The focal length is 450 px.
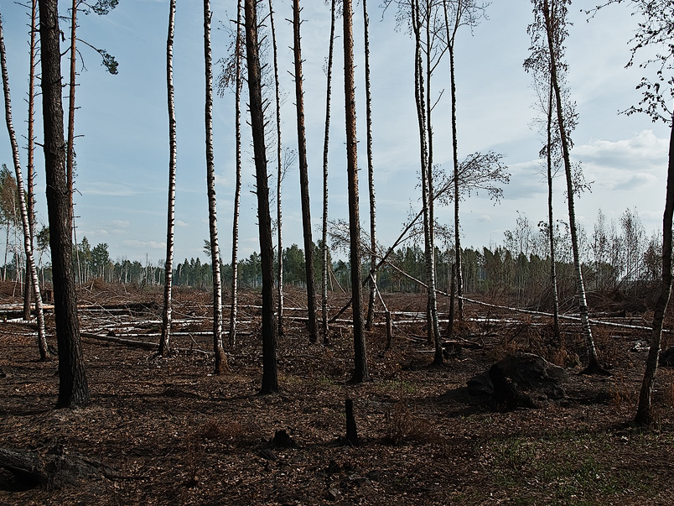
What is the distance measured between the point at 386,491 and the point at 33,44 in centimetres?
1315

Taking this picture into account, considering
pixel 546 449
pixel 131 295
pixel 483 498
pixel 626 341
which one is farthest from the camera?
pixel 131 295

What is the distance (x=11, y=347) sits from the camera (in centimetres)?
1338

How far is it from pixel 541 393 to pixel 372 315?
24.1 ft

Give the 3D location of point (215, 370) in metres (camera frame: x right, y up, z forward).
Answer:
(-2.88, -2.80, 10.67)

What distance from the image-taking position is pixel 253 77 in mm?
8690

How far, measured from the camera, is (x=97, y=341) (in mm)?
14826

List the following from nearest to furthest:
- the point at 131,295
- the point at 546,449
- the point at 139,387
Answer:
1. the point at 546,449
2. the point at 139,387
3. the point at 131,295

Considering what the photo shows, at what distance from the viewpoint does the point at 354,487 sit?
4.71 metres

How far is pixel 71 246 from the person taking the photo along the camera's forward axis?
7337 millimetres

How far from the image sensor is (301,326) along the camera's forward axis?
55.5 ft

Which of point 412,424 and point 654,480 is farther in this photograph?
point 412,424

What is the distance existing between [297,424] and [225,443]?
4.34 ft

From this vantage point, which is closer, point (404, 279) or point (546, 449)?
point (546, 449)

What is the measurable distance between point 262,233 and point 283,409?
3.27 m

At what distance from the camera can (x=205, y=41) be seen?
10651mm

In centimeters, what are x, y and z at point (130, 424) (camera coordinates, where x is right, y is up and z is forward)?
(-300, -248, 652)

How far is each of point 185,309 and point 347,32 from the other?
13.5 m

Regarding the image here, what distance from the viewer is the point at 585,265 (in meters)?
30.6

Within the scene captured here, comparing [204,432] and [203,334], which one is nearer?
[204,432]

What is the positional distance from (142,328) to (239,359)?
6.10 metres

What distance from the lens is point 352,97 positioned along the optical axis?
1018 cm

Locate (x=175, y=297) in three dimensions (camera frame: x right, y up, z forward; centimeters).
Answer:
(-871, -240, 2421)
